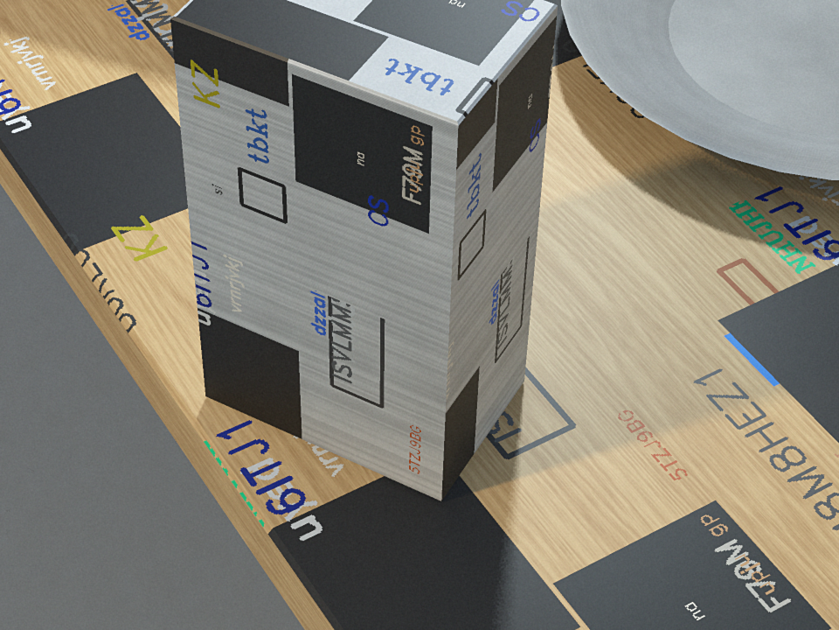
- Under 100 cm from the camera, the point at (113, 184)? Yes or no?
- Yes.
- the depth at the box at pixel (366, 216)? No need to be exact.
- ~57 cm.
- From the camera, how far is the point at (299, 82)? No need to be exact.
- ~55 cm.
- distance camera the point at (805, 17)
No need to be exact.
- ~83 cm.
